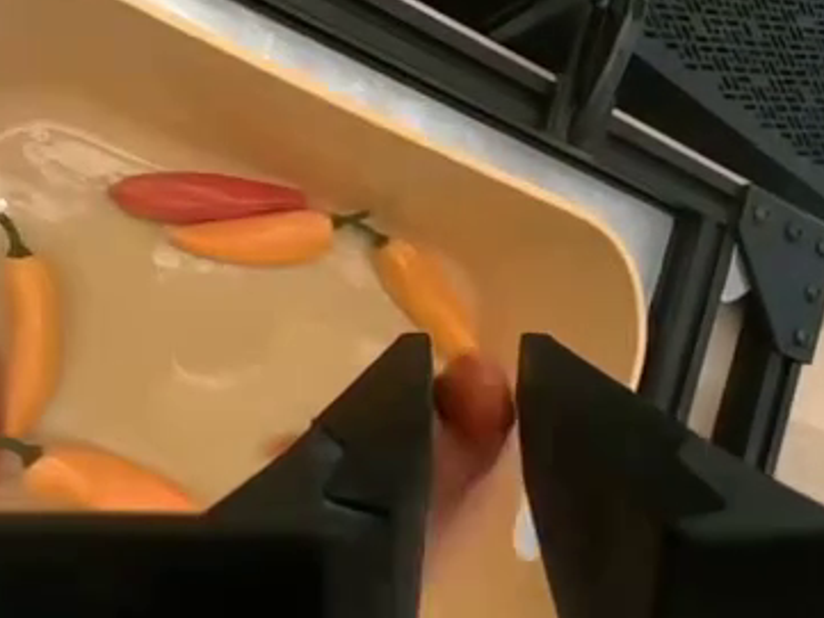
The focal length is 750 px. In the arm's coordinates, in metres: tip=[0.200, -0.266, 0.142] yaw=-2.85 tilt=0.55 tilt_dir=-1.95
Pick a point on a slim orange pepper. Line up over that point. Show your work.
Slim orange pepper: pixel (33, 368)
Spot straight below the gripper: (286, 315)
Error right in the image ≈ -0.074 m
Error up in the image ≈ -0.012 m
Image right, in the arm's axes = (cos(yaw), sin(yaw)) = (cos(-2.85), sin(-2.85)) = (-0.958, -0.287)
Image up, in the arm's axes = (-sin(yaw), cos(yaw)) = (0.287, -0.958)
Move = error right * image right + error up * image up = -0.074 * (-0.958, -0.287) + (-0.012) * (0.287, -0.958) = (0.067, 0.033) m
Goal = tip + move = (0.200, -0.266) + (0.067, 0.033) = (0.267, -0.233) m
Length of the move = sqrt(0.067^2 + 0.033^2) = 0.075 m
Lined up before the move (within 0.02 m)? 0.075 >= 0.02, so no
